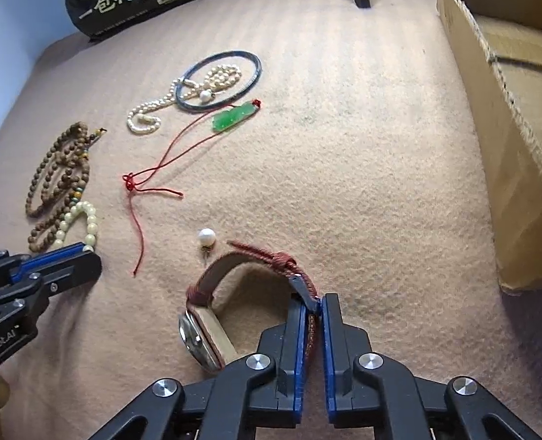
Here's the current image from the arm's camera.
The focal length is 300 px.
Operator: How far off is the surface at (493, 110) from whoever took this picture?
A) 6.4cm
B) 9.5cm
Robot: B
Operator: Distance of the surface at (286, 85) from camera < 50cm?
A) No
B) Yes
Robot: B
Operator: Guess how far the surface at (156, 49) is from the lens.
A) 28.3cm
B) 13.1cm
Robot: A
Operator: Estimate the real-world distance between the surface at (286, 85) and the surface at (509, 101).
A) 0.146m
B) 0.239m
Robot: A
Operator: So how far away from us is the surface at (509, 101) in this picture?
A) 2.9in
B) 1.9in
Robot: A
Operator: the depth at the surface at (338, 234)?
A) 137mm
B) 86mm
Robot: A
